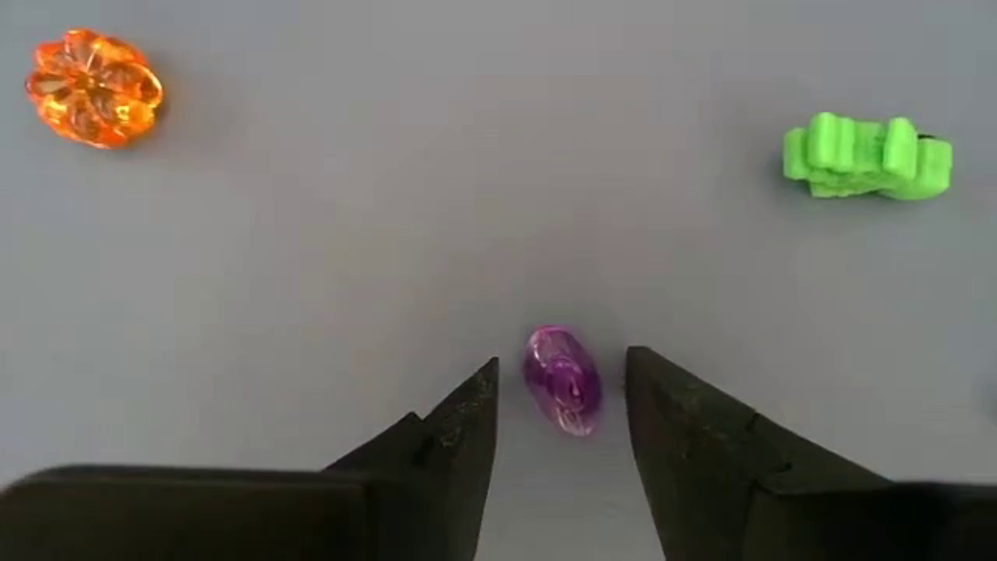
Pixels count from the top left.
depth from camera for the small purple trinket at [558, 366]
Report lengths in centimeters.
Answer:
10.5
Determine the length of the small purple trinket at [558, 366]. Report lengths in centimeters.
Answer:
2.4
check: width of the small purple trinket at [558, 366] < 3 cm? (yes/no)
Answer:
Yes.
